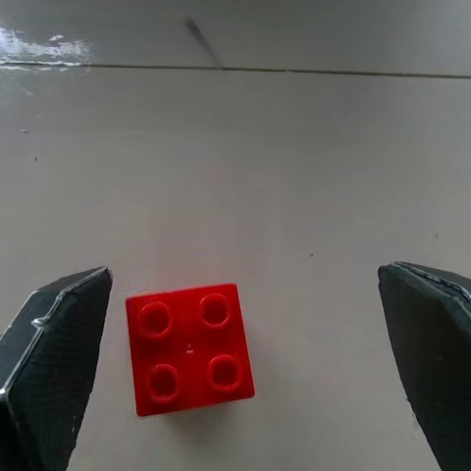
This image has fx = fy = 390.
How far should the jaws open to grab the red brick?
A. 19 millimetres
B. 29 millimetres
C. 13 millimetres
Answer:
B
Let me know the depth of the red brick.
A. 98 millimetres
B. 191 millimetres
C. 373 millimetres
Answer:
A
